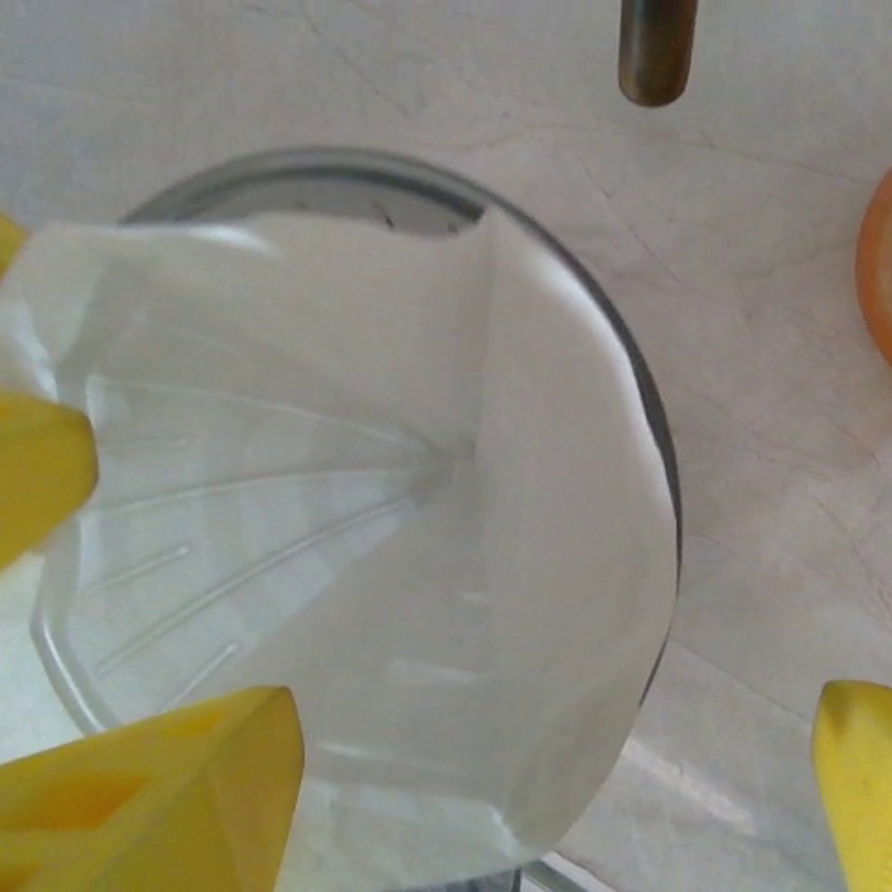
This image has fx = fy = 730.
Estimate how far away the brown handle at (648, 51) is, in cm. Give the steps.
Actual size ≈ 2.1 cm
Opposite edges: (619, 50), (690, 54)
Apparent size = √((690 - 619)² + (54 - 50)²) = 71 px
Distance = focal length · actual size / apparent size = 730 · 2.1 / 71 = 21.6 cm
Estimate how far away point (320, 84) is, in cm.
28.3
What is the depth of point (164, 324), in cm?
11.1
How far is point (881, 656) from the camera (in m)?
0.250
